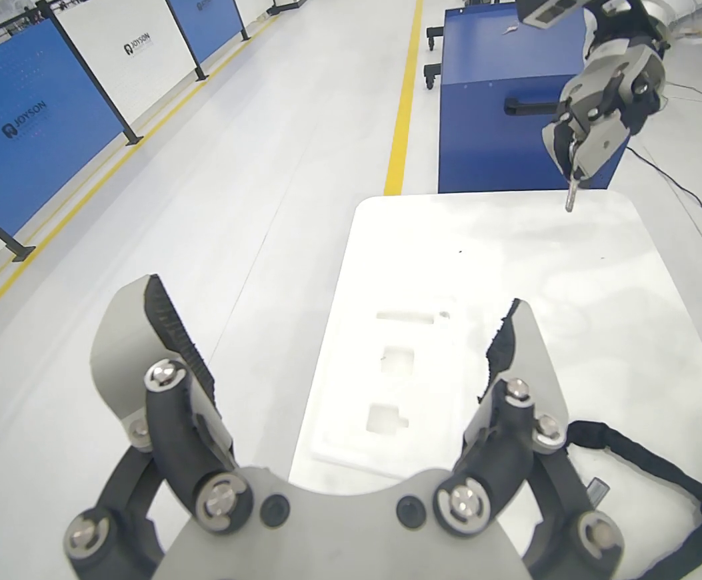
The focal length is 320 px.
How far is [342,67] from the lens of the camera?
2971mm

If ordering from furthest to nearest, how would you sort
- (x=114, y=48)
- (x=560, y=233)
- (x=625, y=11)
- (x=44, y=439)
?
1. (x=114, y=48)
2. (x=44, y=439)
3. (x=560, y=233)
4. (x=625, y=11)

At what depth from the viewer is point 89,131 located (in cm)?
245.9

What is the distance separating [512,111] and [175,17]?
165.90 inches

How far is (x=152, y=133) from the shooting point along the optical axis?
2903 millimetres

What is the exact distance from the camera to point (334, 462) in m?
0.425

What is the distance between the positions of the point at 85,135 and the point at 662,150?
3.946 metres

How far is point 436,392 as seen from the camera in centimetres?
45.7

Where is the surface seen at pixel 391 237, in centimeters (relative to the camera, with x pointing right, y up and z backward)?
(8.9, 11.5, -70.9)

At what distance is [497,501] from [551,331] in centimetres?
53.9

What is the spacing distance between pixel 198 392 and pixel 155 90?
4.060 metres

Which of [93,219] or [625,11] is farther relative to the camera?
[93,219]

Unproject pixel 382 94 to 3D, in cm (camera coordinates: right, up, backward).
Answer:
(24.8, 154.3, -246.9)

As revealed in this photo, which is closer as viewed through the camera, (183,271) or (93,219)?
(183,271)

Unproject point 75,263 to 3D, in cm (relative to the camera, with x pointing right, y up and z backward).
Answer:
(-171.3, 16.6, -189.1)

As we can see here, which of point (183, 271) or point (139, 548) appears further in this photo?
point (183, 271)

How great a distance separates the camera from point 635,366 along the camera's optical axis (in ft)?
1.493

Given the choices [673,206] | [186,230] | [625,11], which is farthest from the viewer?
[186,230]

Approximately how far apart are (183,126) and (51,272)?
68.64 inches

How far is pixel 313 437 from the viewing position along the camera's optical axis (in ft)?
1.467

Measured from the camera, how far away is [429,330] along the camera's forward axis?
0.522 meters

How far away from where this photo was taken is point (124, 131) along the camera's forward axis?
2.766m

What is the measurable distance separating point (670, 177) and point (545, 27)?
189.8 centimetres
